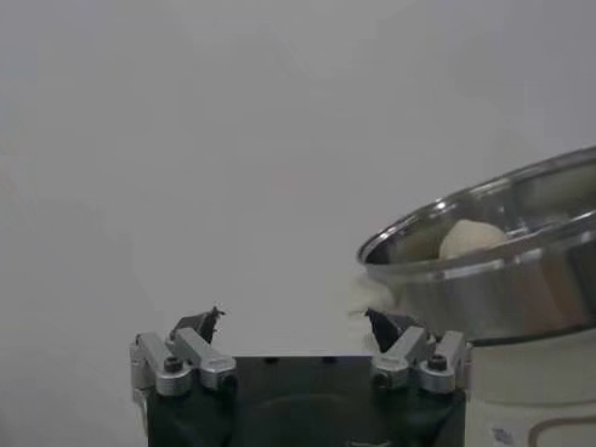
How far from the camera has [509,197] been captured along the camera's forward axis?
1.646 feet

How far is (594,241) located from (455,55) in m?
0.541

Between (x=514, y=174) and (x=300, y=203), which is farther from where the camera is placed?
(x=300, y=203)

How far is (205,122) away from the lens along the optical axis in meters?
0.630

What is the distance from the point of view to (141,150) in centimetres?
61.3

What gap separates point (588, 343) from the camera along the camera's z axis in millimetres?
277

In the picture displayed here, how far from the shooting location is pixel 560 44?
74.3 centimetres

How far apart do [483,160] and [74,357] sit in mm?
768

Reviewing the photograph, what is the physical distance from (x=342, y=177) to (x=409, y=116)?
159mm

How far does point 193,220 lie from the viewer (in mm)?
636

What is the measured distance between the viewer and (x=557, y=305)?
276 mm

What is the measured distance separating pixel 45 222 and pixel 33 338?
0.606 ft

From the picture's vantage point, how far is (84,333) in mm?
615

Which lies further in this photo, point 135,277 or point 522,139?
point 522,139

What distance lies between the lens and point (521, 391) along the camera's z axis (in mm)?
304

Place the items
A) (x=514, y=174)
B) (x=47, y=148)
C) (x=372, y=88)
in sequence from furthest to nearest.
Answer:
(x=372, y=88)
(x=47, y=148)
(x=514, y=174)

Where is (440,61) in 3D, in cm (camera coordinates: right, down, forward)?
(24.4, -27.9, 70.2)

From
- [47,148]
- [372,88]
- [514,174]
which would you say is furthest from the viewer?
[372,88]

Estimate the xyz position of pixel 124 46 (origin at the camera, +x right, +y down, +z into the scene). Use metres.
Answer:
(-0.268, -0.272, 0.598)

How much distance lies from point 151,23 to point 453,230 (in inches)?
20.95

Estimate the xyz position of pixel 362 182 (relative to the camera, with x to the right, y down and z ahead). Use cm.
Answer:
(10.8, -6.9, 68.8)

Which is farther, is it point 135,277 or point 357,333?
point 357,333

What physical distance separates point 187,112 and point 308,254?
303 mm
